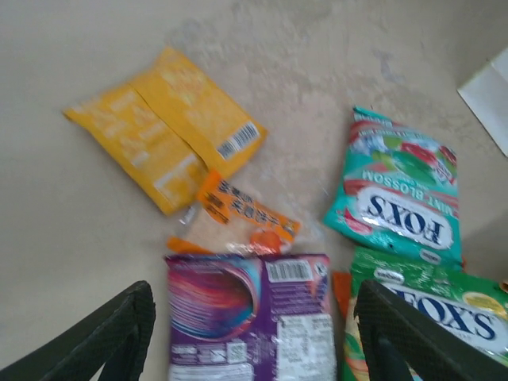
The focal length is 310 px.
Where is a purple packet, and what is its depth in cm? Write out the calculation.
Location: (249, 317)
Edge pixels: (170, 318), (332, 316)
Size in pixels = sqrt((332 - 170)^2 + (318 - 316)^2) = 162 px
Actual size ≈ 12.0 cm
Distance = focal length * actual size / size in pixels = 310 * 12.0 / 162 = 23.0 cm
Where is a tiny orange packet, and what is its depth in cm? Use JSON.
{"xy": [242, 215], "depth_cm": 26.2}
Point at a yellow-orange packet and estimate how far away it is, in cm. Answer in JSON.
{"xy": [163, 127], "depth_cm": 28.0}
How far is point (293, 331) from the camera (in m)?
0.220
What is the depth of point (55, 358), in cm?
5.7
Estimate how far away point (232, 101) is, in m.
0.313
